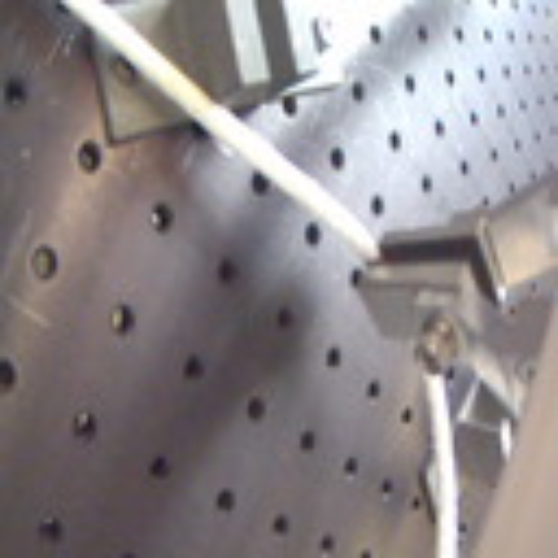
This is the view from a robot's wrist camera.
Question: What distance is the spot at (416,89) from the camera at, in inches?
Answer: 7.5 inches

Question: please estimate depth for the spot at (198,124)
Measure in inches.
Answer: 5.1 inches

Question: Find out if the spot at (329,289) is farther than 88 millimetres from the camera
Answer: yes

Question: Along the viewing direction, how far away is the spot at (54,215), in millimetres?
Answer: 108 millimetres

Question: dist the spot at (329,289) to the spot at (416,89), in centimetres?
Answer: 8.4 centimetres

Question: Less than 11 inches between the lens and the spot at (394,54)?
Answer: yes

